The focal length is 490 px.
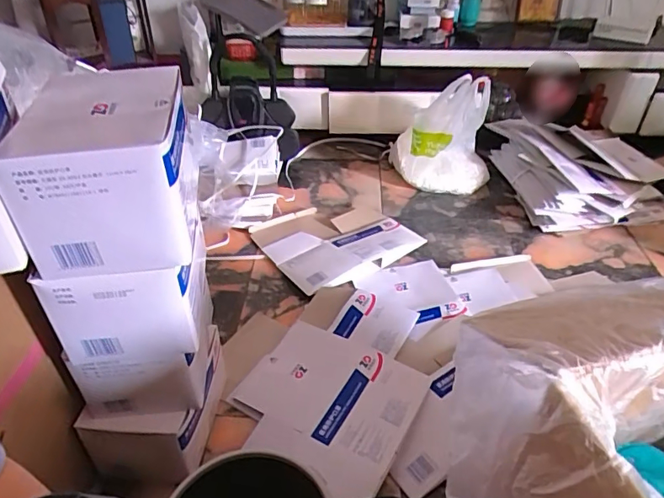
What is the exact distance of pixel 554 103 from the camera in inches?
73.20

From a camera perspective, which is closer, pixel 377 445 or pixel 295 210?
pixel 377 445

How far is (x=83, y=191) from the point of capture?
0.558 m

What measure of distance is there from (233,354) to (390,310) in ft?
1.340

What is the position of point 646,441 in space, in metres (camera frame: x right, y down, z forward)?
(0.408, 0.249, 0.646)

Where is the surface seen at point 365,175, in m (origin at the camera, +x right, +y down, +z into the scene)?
(0.120, -0.262, 1.763)

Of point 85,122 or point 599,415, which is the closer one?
point 599,415

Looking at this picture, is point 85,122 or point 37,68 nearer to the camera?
point 85,122

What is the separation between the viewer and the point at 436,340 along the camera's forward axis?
47.33 inches

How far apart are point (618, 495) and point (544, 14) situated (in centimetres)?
235.5

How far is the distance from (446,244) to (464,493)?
40.57 inches

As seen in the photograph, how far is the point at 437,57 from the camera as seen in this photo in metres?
1.816

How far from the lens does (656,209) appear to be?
1.558 m

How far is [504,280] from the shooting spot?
136.0 cm

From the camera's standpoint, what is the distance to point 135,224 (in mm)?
601

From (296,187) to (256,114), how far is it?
0.935 feet

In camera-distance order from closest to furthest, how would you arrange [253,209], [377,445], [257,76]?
1. [377,445]
2. [253,209]
3. [257,76]

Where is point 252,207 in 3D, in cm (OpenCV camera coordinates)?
(-24.6, -12.8, 152.0)

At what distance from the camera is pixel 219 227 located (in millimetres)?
1478

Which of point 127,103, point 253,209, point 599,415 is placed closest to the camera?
point 599,415

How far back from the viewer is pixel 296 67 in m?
1.749

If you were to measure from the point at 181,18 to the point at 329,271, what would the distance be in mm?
1098

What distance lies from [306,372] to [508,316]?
0.566 metres
